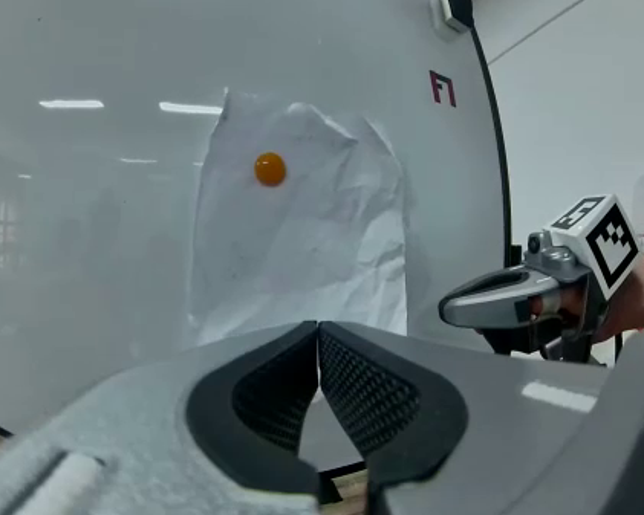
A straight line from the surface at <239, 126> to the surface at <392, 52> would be 25.0 centimetres long.
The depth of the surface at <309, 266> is 23.0 centimetres.
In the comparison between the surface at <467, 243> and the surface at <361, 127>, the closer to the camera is the surface at <361, 127>.
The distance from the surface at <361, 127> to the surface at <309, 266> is 16.2 centimetres.
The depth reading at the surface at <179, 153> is 18.6 centimetres.
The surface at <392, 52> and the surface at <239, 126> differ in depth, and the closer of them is the surface at <239, 126>.
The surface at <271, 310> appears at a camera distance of 22.3 centimetres.
